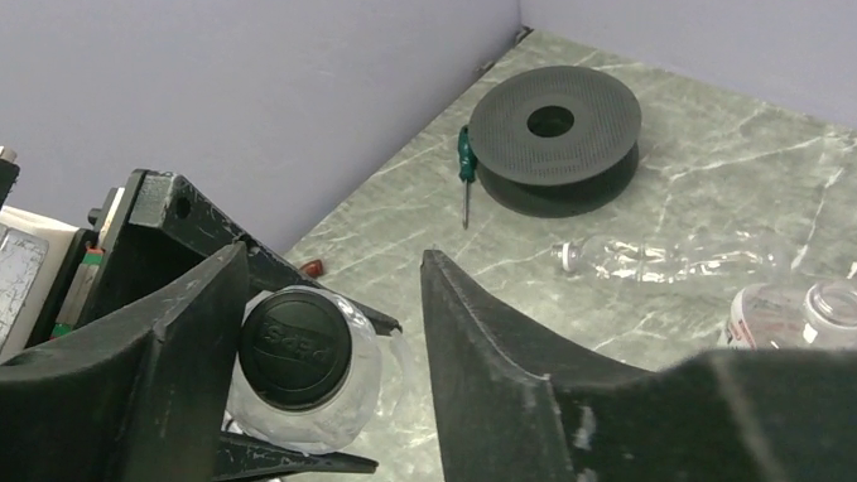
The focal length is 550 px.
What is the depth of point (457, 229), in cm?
69.1
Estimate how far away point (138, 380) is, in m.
0.07
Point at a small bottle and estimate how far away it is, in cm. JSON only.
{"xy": [783, 318], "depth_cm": 34.8}
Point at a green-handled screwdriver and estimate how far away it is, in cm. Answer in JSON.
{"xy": [467, 160], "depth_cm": 73.0}
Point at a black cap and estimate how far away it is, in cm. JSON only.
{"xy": [297, 335], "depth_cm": 14.0}
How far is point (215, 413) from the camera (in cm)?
10.9
